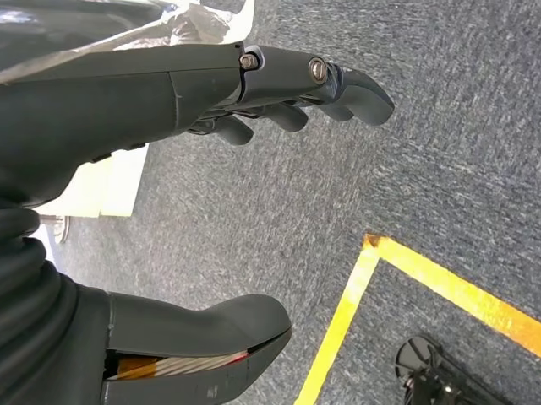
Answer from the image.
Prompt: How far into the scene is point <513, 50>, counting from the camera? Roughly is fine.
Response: ~50 cm.

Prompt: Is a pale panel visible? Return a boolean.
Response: True

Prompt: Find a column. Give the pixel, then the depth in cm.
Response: I don't see the column anywhere in the frame.

